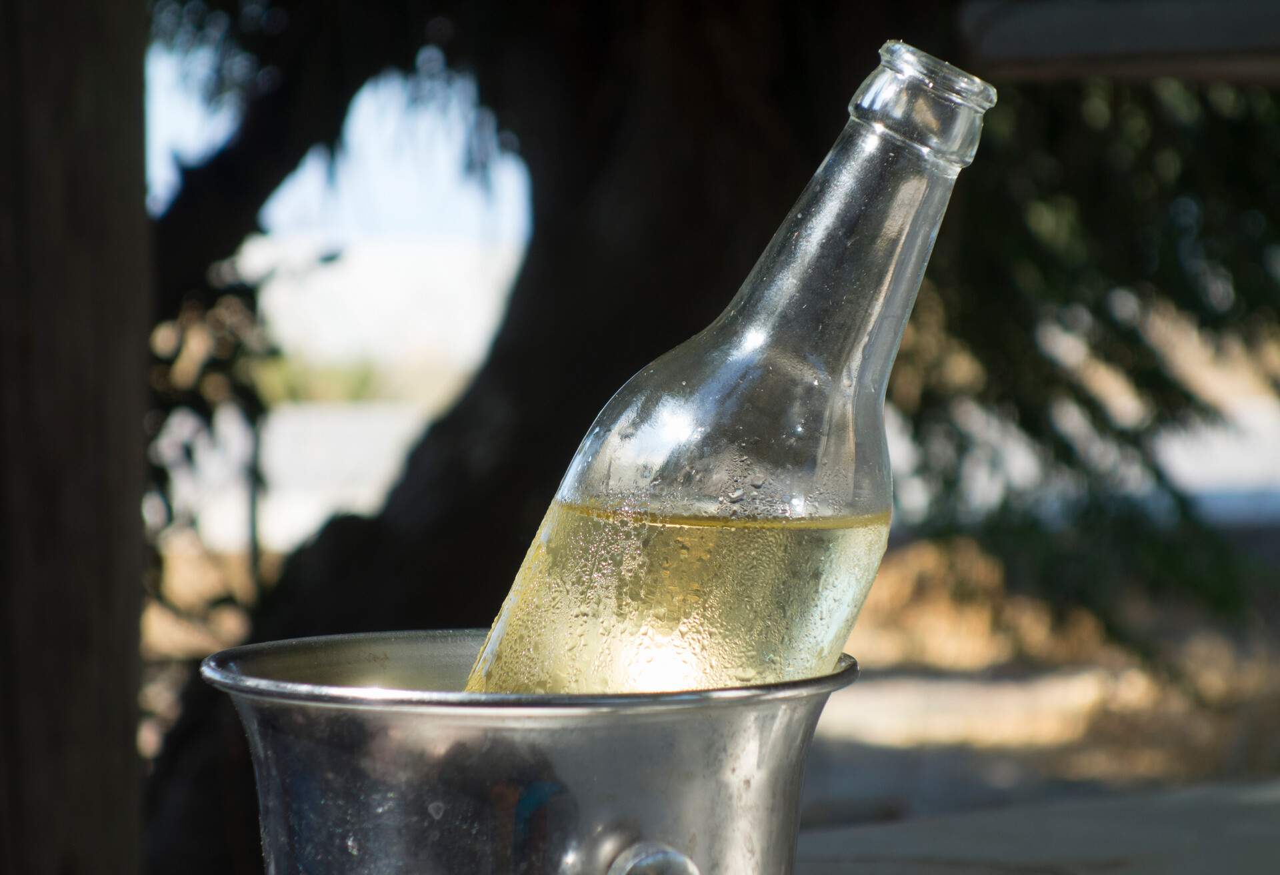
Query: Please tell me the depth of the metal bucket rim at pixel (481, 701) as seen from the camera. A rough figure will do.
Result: 38 centimetres.
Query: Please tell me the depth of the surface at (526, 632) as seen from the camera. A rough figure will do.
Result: 47 centimetres.
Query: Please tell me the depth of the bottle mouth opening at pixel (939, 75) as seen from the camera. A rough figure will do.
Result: 47 centimetres.
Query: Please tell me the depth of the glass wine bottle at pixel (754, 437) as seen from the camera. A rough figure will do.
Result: 48 centimetres.
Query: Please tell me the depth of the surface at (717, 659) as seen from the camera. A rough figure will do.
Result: 47 centimetres.
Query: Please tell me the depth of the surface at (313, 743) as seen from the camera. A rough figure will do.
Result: 41 centimetres.
